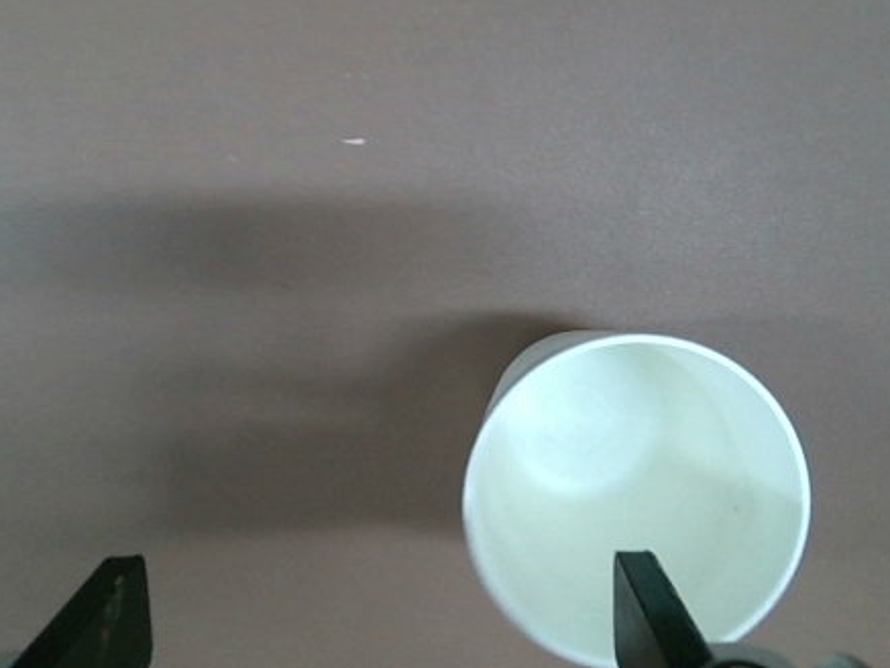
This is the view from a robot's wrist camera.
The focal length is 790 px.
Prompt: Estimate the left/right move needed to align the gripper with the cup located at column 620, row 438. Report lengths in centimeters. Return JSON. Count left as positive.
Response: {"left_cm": -7.1}

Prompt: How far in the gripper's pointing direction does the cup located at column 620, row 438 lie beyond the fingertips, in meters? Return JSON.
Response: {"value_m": 0.084}

